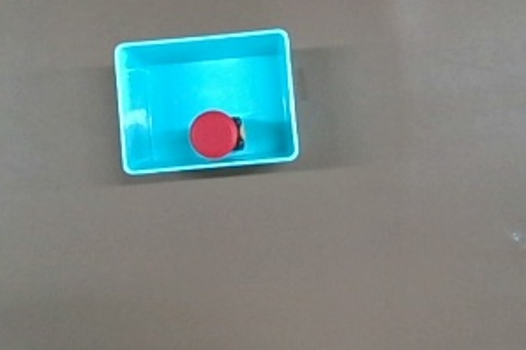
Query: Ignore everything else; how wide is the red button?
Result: I'd put it at 0.042 m.
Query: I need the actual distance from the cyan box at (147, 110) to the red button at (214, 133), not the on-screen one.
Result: About 0.111 m, straight-line.
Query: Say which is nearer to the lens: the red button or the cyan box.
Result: The red button, by the look of it.
